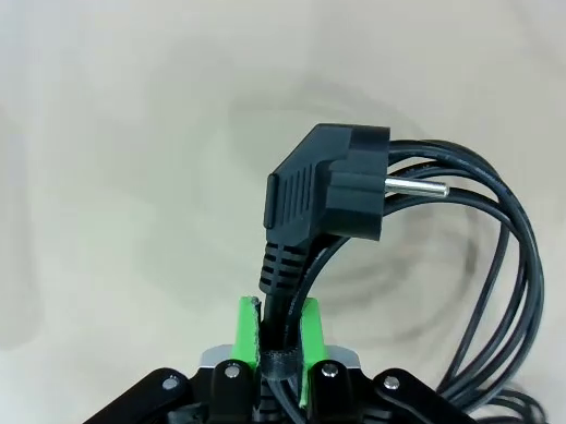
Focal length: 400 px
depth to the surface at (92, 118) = 22.1 centimetres
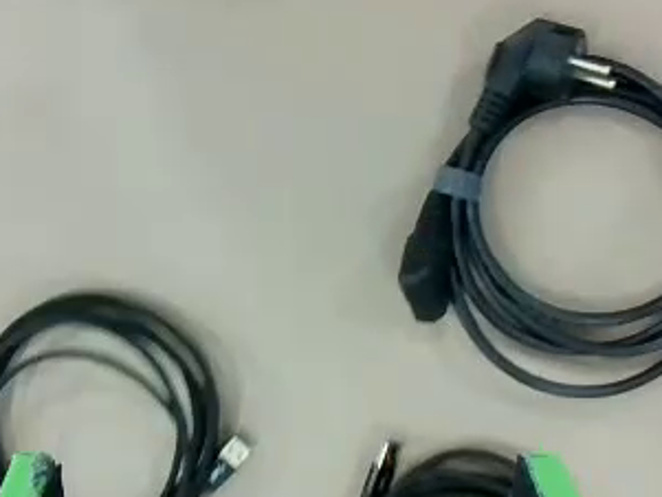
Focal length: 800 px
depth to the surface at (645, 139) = 37.1 centimetres
